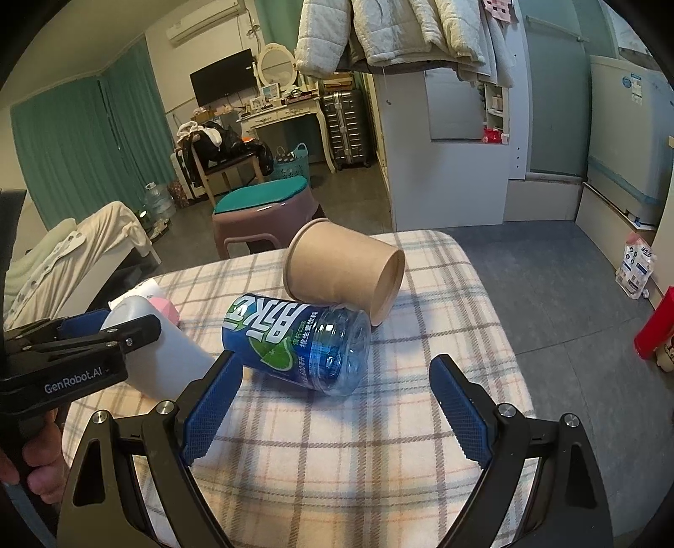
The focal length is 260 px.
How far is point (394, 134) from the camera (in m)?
0.94
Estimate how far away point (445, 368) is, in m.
0.09
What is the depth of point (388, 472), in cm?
14.4
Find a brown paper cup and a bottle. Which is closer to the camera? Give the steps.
Brown paper cup: pixel (333, 265), depth ≈ 21.5 cm
Bottle: pixel (312, 347), depth ≈ 16.4 cm
Depths: 16.4 < 21.5
Answer: bottle
